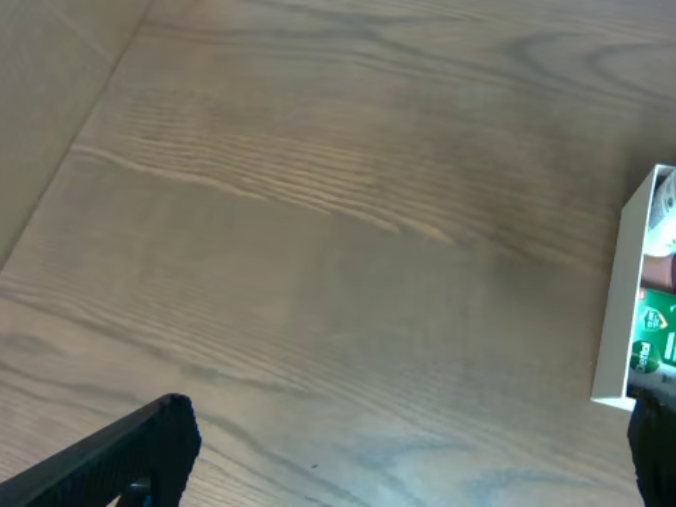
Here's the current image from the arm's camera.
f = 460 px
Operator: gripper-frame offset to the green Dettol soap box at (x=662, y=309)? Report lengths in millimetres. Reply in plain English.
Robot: You'd move 223 millimetres to the right, 141 millimetres down and 258 millimetres forward.
